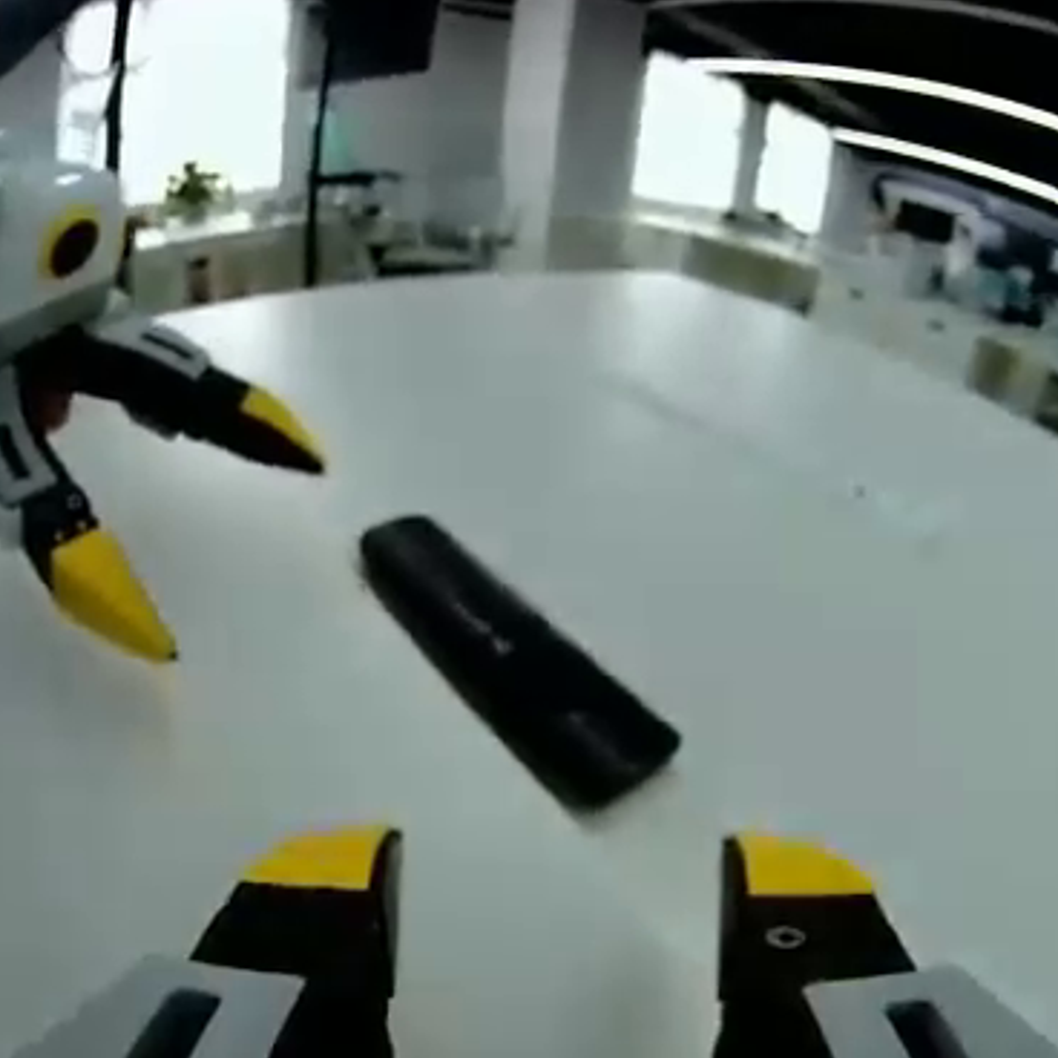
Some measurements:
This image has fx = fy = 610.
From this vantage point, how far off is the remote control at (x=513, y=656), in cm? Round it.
20
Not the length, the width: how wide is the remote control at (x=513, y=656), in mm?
41
